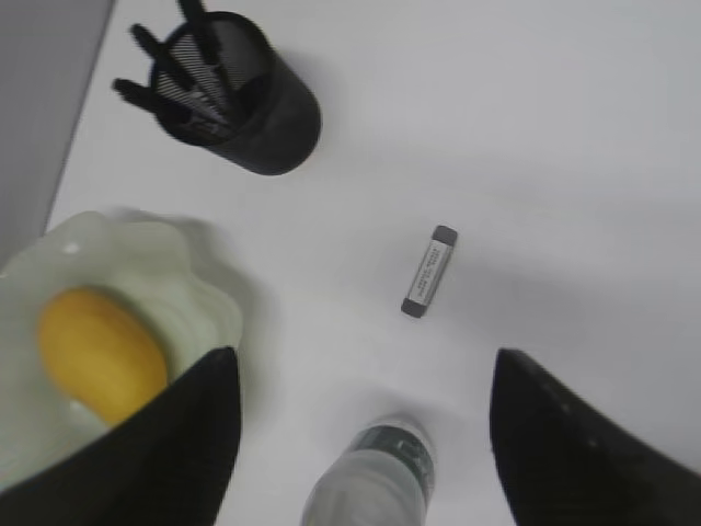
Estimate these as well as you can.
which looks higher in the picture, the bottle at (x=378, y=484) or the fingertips In the picture, the fingertips appear higher than the bottle at (x=378, y=484).
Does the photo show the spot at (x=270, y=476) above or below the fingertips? In the photo, the spot at (x=270, y=476) is below the fingertips.
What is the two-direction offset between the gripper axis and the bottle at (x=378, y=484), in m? Move 0.010 m to the right and 0.120 m down.
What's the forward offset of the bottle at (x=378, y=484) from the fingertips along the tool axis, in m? 0.097 m.
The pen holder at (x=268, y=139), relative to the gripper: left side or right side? Should be left.
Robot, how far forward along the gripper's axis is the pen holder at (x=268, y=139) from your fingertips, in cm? It's 24.1 cm.
